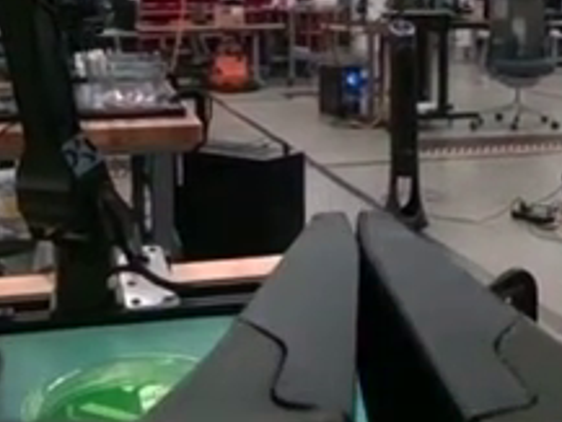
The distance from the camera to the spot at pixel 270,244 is 289 centimeters.
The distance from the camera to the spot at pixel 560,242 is 400 centimeters.
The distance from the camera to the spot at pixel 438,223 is 429 centimeters.
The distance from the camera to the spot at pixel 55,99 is 68 centimeters.
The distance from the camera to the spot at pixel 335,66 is 543 centimeters.
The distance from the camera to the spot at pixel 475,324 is 8 centimeters.
